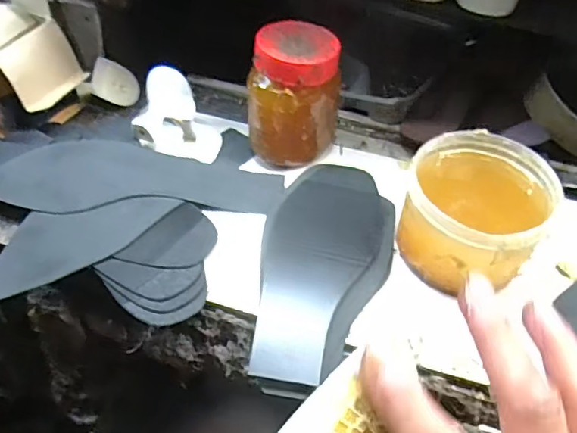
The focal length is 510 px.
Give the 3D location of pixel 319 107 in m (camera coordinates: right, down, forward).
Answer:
(0.027, -0.094, 0.444)

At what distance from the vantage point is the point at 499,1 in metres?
0.457

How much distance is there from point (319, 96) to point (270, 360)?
221mm

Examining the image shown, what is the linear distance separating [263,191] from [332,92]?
104 mm

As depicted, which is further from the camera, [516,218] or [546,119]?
[546,119]

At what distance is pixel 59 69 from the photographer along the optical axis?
48.9 cm

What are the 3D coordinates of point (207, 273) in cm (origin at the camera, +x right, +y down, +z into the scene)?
(-6.2, 4.4, 39.6)

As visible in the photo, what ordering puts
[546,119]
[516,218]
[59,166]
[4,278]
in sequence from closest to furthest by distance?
[516,218]
[4,278]
[59,166]
[546,119]

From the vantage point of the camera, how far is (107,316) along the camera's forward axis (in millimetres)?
426

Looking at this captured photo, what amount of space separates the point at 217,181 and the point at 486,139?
0.227 meters

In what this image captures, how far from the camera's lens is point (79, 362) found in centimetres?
48.0

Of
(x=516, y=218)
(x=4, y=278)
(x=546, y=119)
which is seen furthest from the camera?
(x=546, y=119)

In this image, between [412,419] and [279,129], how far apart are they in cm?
29.3

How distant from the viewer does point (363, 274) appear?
0.387m

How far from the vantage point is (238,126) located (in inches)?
20.25

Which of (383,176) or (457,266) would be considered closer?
(457,266)

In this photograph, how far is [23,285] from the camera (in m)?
0.392

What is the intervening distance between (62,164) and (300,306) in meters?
0.239

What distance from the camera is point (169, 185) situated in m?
0.443

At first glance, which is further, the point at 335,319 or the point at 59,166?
the point at 59,166

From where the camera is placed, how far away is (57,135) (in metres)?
0.475

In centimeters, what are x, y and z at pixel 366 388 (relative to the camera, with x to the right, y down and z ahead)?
(3.2, 7.0, 21.0)

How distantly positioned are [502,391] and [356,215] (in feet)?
0.780
